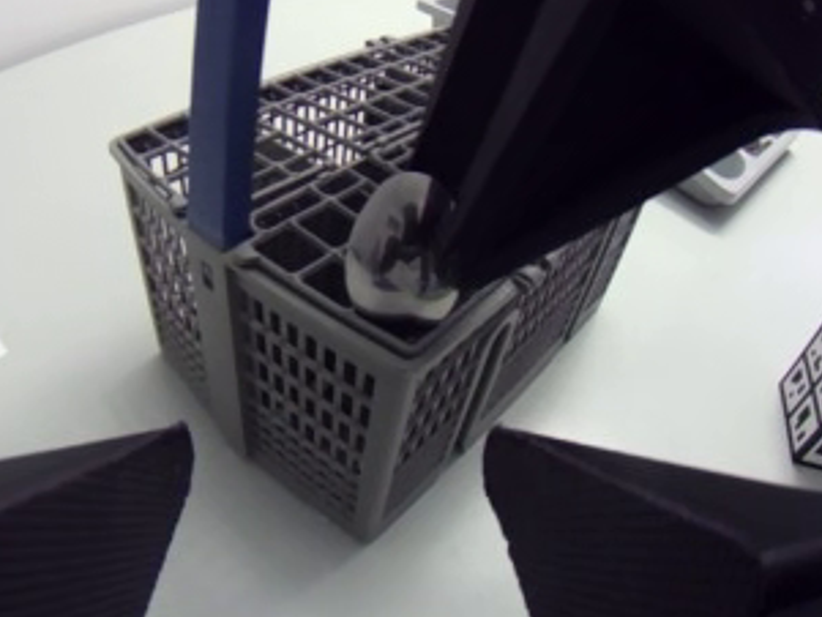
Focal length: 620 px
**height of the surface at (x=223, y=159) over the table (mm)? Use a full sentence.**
Measured up from the table, the surface at (x=223, y=159) is at 149 millimeters.

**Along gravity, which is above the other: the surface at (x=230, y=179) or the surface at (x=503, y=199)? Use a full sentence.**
Of the surface at (x=230, y=179) and the surface at (x=503, y=199), the surface at (x=503, y=199) is higher.

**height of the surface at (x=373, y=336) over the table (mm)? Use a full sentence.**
The surface at (x=373, y=336) is 121 millimeters above the table.

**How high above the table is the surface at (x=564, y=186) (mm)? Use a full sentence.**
The surface at (x=564, y=186) is 179 millimeters above the table.

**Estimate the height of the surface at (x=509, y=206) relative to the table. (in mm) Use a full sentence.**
The surface at (x=509, y=206) is 174 millimeters above the table.

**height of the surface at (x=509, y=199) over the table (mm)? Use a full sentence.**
Measured up from the table, the surface at (x=509, y=199) is at 176 millimeters.

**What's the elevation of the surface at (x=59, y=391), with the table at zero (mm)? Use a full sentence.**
The surface at (x=59, y=391) is 0 millimeters above the table.

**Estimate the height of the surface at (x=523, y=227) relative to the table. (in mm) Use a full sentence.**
The surface at (x=523, y=227) is 170 millimeters above the table.

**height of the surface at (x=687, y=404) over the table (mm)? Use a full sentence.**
The surface at (x=687, y=404) is 0 millimeters above the table.

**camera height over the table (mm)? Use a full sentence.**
The lens's height over the table is 234 millimeters.

